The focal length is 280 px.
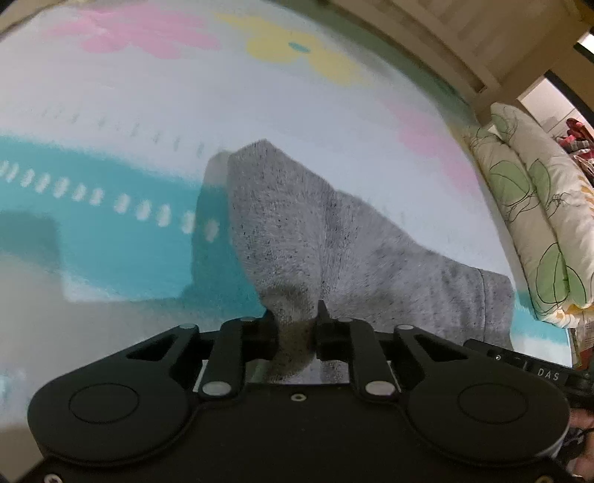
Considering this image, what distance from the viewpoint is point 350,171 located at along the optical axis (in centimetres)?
31.4

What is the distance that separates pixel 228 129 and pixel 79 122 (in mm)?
150

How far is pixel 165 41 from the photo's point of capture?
27.8 centimetres

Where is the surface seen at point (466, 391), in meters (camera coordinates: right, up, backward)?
(0.041, -0.037, -0.052)

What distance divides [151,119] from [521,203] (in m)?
0.74

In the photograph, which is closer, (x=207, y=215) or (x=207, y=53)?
(x=207, y=215)

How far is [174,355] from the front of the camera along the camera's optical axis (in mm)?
72

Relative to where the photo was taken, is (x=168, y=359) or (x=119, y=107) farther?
(x=119, y=107)

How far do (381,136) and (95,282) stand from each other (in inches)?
16.73

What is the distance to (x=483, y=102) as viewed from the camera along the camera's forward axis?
1058 mm

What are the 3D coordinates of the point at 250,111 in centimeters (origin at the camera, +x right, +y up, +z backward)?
(-5.7, 14.8, -28.1)

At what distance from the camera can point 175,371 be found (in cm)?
6.8

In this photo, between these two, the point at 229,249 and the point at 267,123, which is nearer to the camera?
the point at 229,249

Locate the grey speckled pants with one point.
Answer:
(334, 242)

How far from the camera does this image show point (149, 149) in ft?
0.64

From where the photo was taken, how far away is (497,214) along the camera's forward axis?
22.06 inches

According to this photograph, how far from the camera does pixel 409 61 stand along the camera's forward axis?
977 millimetres

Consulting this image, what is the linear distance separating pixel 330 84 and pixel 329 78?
21 millimetres
